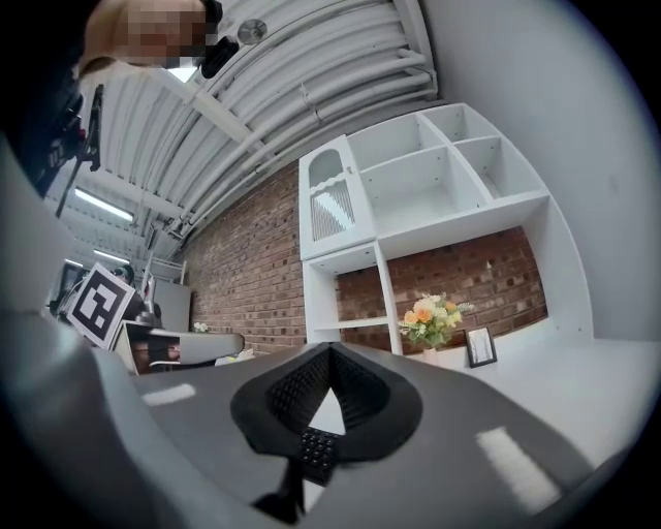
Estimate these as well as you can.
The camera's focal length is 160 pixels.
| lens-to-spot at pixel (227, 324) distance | 46.2 inches. |
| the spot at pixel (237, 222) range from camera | 60.7 inches. |
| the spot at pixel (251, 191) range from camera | 63.0 inches. |
